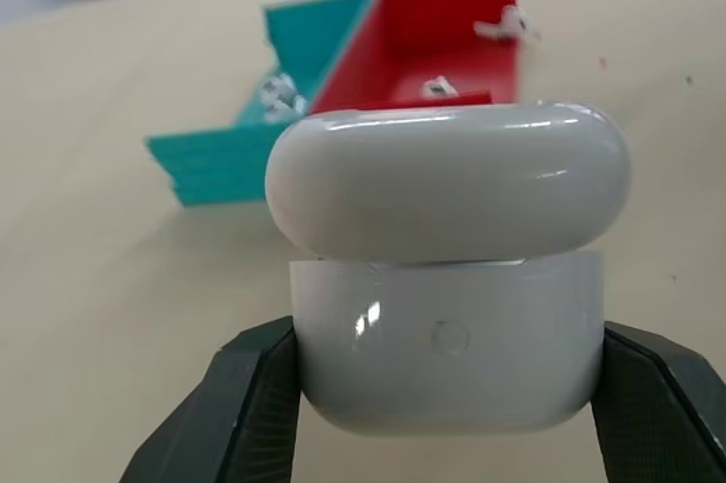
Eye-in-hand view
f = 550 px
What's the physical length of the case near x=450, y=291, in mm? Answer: 49 mm, roughly.
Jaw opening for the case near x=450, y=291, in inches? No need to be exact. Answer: Somewhere near 1 in.
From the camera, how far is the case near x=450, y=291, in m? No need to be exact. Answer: It's roughly 0.08 m from the lens.
